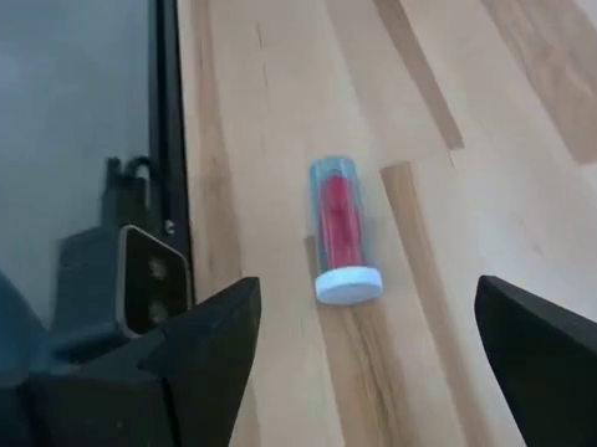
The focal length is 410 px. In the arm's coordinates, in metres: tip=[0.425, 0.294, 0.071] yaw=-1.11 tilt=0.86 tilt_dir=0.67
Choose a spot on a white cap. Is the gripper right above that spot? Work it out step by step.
White cap: pixel (347, 284)
Going straight down, the gripper lands at: (395, 342)
Error right in the picture ≈ -0.015 m
Error up in the picture ≈ 0.017 m
Picture right, in the arm's axes = (cos(yaw), sin(yaw)) = (cos(-1.11), sin(-1.11)) = (0.445, -0.896)
Picture up, in the arm's axes = (-sin(yaw), cos(yaw)) = (0.896, 0.445)
Move = error right × picture right + error up × picture up = -0.015 × (0.445, -0.896) + 0.017 × (0.896, 0.445) = (0.009, 0.021) m
Goal = tip + move = (0.425, 0.294) + (0.009, 0.021) = (0.434, 0.315) m
Length of the move = √(0.009² + 0.021²) = 0.023 m
Lined up (within 0.02 m)? 0.023 ≥ 0.02, so no
